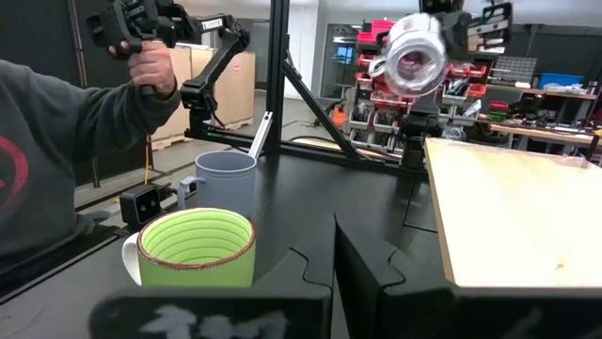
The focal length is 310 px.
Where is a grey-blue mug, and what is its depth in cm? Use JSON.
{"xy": [224, 179], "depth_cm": 42.7}
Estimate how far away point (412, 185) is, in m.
0.687
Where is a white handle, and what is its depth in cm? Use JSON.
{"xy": [126, 246], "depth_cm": 26.9}
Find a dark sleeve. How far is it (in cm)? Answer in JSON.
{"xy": [114, 116], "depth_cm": 50.8}
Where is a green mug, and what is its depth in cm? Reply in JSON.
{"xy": [191, 250], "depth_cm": 28.1}
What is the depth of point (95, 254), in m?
0.387
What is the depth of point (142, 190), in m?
0.461
